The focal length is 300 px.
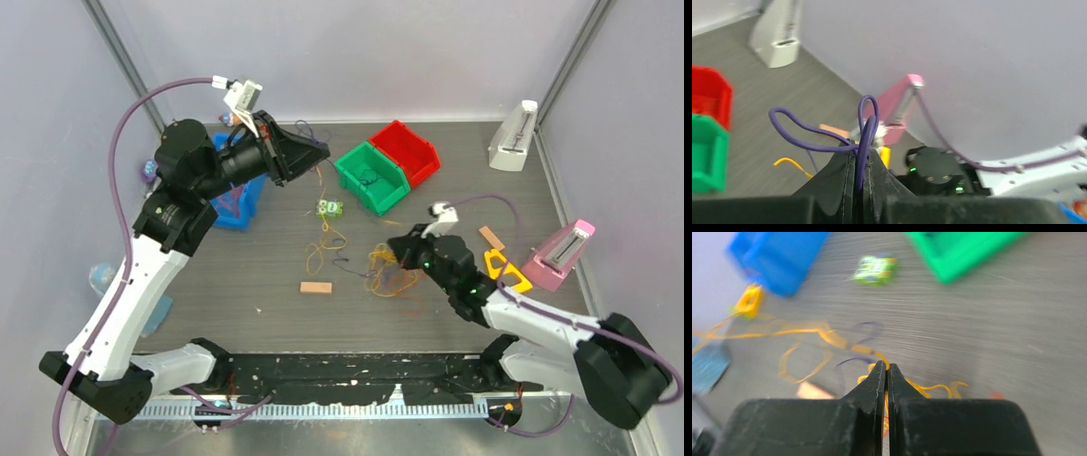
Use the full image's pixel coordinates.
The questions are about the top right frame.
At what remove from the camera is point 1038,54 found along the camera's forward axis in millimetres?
713

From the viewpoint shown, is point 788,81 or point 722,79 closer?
point 722,79

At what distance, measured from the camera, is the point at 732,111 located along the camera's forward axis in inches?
25.00

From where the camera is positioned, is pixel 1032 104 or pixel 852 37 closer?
pixel 1032 104

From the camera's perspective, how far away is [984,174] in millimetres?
478

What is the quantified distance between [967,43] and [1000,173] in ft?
1.270

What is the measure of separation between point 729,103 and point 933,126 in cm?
55.4

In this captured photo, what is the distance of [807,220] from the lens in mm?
35

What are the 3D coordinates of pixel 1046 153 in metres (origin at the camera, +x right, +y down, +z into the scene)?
(0.243, 0.064, 0.484)

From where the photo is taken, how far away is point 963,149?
35.96 inches

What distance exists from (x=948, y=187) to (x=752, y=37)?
63.8 centimetres

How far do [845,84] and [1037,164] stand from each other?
1.862 ft

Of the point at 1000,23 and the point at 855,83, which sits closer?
the point at 1000,23

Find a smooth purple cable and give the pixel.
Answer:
[807, 146]

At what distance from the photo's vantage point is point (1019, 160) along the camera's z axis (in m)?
0.486

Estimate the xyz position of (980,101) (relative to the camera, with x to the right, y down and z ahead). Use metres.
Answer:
(0.241, -0.028, 0.821)

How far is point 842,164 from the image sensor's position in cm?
10.9

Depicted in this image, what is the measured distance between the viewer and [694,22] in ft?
2.338
